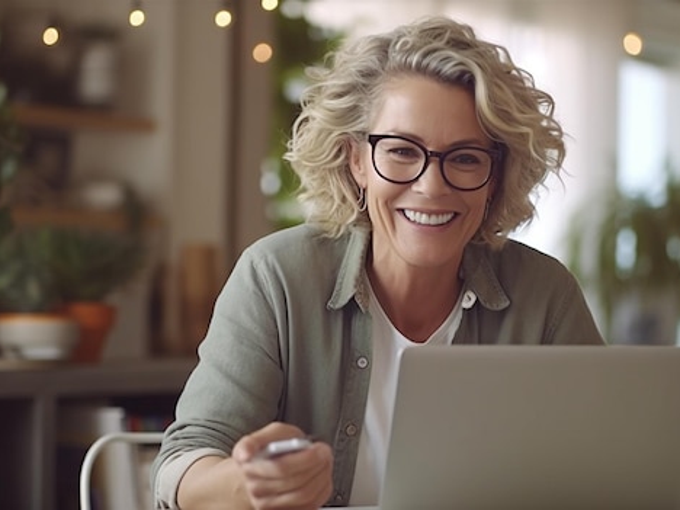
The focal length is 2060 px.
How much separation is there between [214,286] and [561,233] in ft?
12.9

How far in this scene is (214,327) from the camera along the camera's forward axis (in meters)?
2.99

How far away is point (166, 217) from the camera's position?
6.98 meters

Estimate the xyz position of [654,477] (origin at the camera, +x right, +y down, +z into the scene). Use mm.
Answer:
(372, 263, 2422)

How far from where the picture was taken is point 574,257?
10251mm

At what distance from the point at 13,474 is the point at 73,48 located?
8.26 ft

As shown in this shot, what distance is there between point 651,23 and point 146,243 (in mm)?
5088

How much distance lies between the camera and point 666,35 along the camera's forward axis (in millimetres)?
11395

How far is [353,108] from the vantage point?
3.15 metres

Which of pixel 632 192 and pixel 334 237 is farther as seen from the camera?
pixel 632 192

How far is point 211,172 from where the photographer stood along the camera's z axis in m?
7.26

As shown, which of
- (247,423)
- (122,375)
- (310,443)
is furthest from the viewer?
(122,375)

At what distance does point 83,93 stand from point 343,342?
3.84 metres

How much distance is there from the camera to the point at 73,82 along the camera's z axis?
680 centimetres

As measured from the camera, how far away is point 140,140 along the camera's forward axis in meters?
7.03

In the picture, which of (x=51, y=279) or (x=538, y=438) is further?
(x=51, y=279)

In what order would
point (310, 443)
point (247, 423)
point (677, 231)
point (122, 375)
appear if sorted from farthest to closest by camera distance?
1. point (677, 231)
2. point (122, 375)
3. point (247, 423)
4. point (310, 443)

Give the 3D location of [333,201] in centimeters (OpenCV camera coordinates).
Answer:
(-1, -9, 326)

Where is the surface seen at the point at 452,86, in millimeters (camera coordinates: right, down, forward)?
(165, -247, 3011)

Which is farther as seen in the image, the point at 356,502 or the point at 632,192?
the point at 632,192

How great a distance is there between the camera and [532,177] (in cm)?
320

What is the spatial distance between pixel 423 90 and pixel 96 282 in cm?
211

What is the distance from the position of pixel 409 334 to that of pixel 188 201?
402cm
